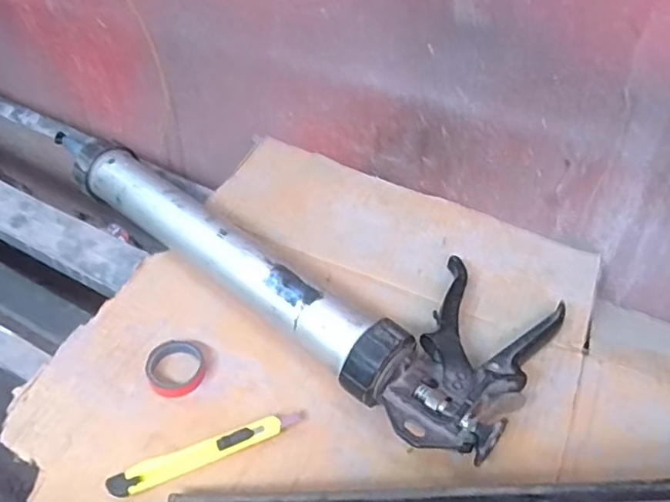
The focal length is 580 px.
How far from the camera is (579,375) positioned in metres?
0.486

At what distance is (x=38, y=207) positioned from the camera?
24.40 inches

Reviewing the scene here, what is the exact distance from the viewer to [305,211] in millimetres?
623

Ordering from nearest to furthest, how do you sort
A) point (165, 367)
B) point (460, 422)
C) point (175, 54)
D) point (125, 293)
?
point (460, 422)
point (165, 367)
point (125, 293)
point (175, 54)

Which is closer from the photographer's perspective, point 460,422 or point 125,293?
point 460,422

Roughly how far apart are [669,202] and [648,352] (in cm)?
13.7

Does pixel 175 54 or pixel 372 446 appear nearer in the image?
pixel 372 446

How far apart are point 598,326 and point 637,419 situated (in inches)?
4.27

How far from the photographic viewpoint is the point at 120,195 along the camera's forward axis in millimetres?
591

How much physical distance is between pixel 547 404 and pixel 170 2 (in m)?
0.576

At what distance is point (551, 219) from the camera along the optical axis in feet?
1.964

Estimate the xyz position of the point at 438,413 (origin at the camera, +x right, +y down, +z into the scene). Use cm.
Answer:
(7.5, 11.7, 42.0)

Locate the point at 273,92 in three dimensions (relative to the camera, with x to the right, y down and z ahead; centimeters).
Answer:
(-7.2, -18.4, 67.9)

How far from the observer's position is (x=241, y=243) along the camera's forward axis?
521 millimetres

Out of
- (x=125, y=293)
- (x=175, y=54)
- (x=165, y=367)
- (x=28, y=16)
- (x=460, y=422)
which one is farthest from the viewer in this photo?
(x=28, y=16)

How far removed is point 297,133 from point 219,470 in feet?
1.293

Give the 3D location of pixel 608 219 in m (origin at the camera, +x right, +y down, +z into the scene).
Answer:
(0.266, -0.031, 0.566)

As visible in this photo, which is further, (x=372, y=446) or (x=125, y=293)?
(x=125, y=293)

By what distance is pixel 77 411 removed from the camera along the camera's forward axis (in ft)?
1.512

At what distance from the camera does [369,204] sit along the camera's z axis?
0.636m

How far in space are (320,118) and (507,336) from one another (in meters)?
0.316

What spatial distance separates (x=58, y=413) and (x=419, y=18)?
1.491 ft

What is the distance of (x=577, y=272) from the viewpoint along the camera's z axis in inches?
22.69
